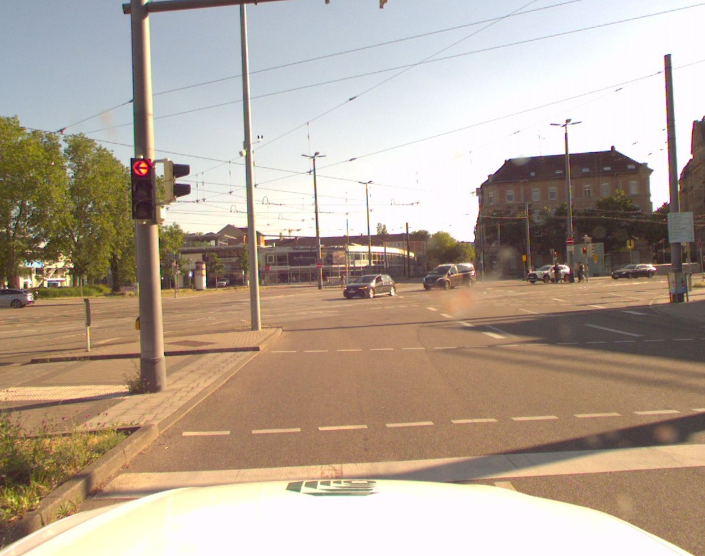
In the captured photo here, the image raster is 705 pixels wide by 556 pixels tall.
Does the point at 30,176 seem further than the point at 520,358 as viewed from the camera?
Yes

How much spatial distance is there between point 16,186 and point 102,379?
54483 mm

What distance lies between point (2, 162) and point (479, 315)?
51.6 m

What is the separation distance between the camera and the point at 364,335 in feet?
47.5

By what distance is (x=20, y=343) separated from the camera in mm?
14499

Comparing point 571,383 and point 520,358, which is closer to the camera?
point 571,383

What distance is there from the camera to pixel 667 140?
2414cm

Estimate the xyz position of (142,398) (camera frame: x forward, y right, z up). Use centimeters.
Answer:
(702, -273, -154)

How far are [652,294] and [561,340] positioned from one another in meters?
20.0

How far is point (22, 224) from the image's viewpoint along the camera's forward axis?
56553 millimetres

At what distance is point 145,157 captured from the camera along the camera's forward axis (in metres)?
7.36

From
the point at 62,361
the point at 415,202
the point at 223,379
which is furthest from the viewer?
the point at 415,202

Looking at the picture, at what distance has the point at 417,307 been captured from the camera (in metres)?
23.9

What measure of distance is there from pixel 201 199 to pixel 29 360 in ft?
53.9

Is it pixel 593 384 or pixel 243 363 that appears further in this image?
pixel 243 363

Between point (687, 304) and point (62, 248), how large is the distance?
200 feet

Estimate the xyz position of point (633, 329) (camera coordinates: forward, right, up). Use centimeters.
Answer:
(1500, 743, -134)

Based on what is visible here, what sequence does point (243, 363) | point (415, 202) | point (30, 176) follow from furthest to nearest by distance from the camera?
1. point (30, 176)
2. point (415, 202)
3. point (243, 363)

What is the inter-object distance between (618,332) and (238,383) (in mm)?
10476

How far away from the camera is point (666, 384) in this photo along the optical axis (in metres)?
7.66

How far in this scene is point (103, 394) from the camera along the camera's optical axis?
735cm

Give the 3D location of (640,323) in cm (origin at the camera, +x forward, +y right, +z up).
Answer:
(1637, 828, -131)

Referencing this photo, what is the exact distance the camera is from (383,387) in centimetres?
768
